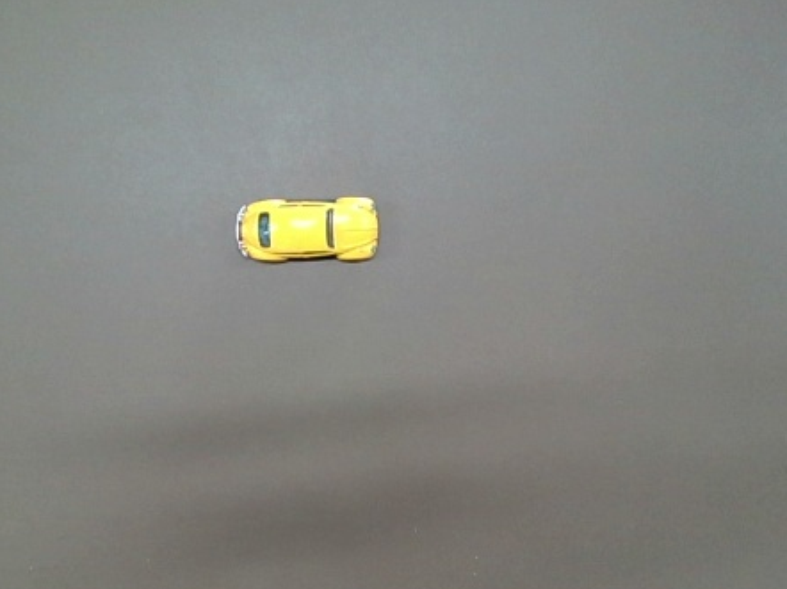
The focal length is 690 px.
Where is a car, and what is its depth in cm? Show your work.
Position in the image: (308, 232)
Edges: (237, 231), (378, 228)
Size in pixels = √((378 - 237)² + (231 - 228)²) = 141 px
Actual size ≈ 10.9 cm
Depth = focal length × actual size / size in pixels = 690 × 10.9 / 141 = 53.3 cm
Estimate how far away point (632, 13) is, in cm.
52.1
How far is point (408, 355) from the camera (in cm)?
57.4
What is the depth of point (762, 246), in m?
0.563
